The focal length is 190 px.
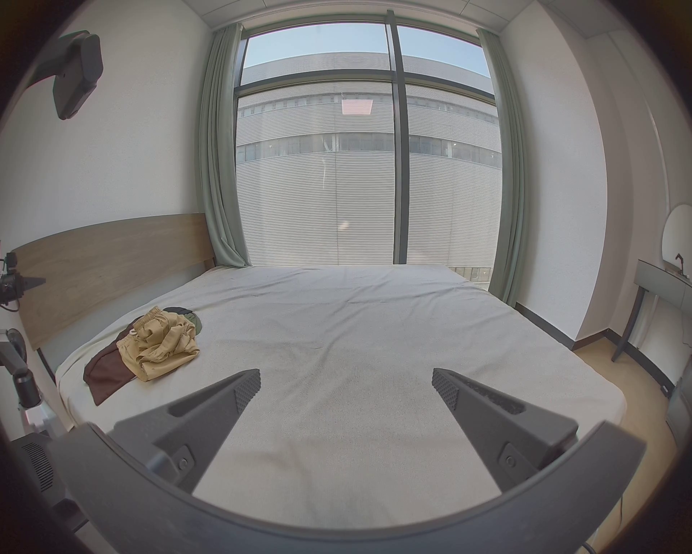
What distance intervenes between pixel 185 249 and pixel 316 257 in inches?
41.27

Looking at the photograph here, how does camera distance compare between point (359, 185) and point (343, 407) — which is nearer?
point (343, 407)

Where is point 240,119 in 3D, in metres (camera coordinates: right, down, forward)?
(-0.939, -1.399, 1.214)

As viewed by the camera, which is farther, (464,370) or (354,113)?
(354,113)

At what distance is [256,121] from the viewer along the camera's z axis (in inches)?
48.57

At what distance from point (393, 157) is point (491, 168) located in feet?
2.914

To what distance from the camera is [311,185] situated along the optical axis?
143.0cm

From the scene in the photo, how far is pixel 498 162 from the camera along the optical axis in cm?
118.9

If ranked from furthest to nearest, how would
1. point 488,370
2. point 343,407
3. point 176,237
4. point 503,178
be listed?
1. point 503,178
2. point 176,237
3. point 488,370
4. point 343,407

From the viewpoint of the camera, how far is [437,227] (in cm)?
140.8

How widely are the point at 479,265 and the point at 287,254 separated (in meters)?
1.737

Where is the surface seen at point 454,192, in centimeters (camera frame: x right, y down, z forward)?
(89.1, -69.0, 131.9)

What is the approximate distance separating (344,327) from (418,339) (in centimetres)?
24.7

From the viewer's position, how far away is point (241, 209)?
1.469 m

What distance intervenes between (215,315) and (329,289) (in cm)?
55.5

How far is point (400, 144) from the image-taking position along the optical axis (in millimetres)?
1211

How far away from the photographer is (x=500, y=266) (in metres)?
1.330

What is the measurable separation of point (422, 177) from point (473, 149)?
1.880 ft

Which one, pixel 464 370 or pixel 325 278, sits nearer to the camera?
pixel 464 370

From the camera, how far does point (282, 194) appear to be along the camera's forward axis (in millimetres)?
1449

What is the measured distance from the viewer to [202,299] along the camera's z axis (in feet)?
2.655

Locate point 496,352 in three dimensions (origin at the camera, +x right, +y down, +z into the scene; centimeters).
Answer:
(44.7, 22.3, 43.5)

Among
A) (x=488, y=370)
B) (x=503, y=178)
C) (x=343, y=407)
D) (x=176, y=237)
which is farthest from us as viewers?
(x=503, y=178)
